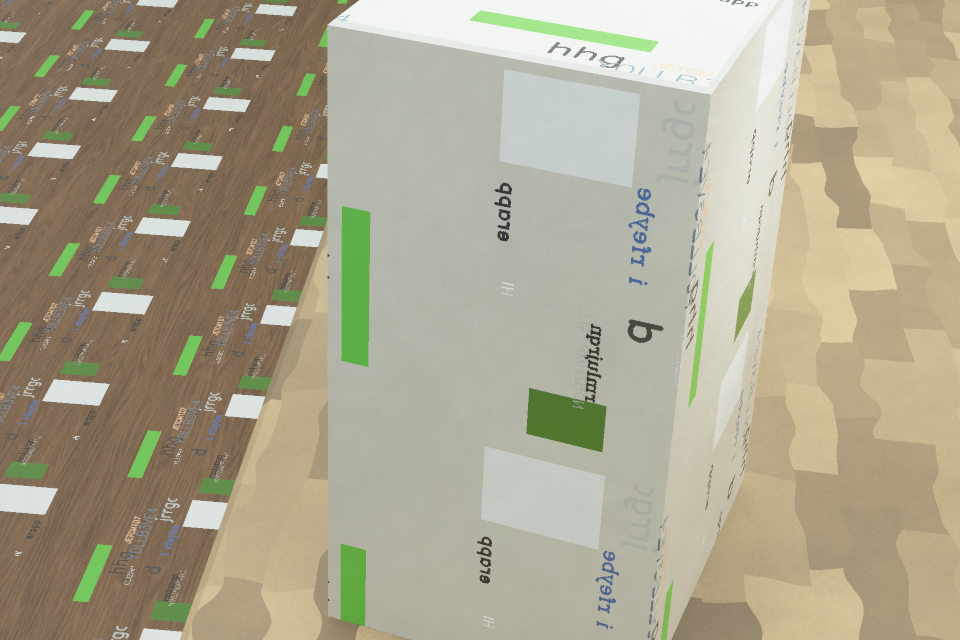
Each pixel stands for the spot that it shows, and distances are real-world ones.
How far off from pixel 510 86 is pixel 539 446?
2.60 inches

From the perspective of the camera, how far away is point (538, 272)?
0.974 feet

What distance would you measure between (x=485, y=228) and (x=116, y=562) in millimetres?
1654

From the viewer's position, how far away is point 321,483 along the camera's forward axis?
1.279 feet

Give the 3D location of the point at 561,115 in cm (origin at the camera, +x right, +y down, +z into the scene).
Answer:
(1.3, -3.2, 28.2)

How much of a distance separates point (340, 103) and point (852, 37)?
14.91 inches

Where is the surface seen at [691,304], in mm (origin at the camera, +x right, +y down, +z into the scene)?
(34, -3, 293)

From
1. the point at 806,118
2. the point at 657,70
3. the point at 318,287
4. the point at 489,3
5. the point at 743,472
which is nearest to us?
the point at 657,70

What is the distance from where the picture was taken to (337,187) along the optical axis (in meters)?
0.304

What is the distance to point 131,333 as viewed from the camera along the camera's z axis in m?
2.285

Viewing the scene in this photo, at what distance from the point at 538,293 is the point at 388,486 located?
53mm

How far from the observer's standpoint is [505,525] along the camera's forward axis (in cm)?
32.4

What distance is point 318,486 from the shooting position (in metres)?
0.389

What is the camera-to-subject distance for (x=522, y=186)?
0.291 m

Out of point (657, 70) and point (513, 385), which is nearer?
point (657, 70)

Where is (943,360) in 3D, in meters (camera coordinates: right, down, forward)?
(0.114, 0.010, 0.446)

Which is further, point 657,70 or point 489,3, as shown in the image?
point 489,3

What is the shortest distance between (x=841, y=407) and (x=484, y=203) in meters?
0.160

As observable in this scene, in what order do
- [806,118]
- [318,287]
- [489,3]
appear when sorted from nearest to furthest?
[489,3]
[318,287]
[806,118]

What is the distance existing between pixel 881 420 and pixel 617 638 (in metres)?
0.121

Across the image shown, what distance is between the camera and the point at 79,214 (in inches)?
100.88

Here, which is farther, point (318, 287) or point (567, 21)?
point (318, 287)

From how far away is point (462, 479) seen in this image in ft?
1.059
